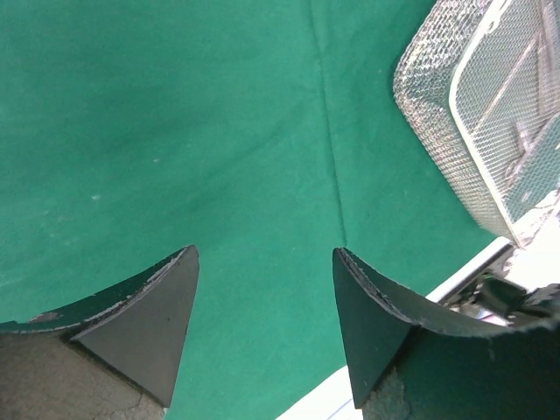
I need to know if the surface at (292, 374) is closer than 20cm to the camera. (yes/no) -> No
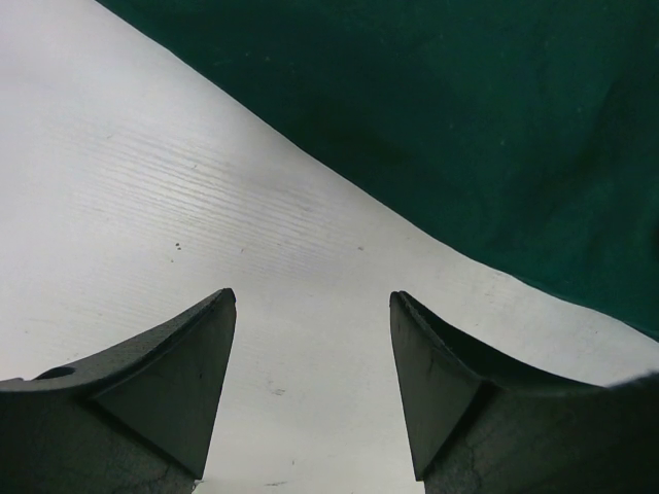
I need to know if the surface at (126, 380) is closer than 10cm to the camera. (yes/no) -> Yes
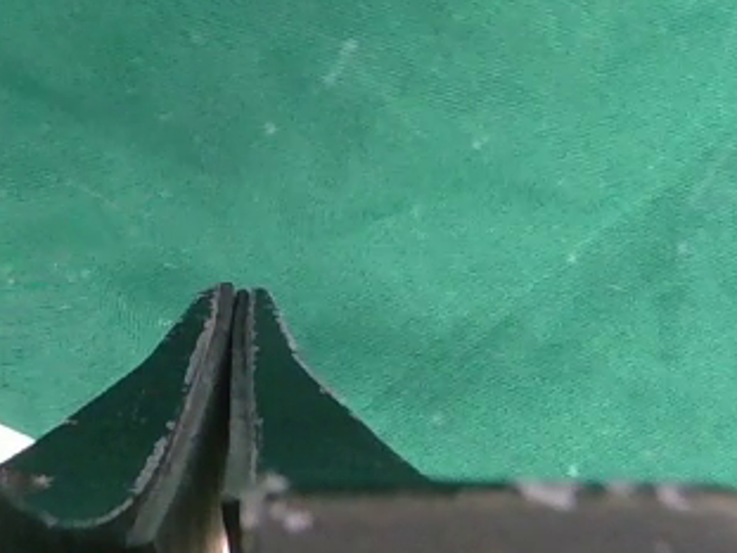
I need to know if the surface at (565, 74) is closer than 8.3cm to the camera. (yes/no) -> No
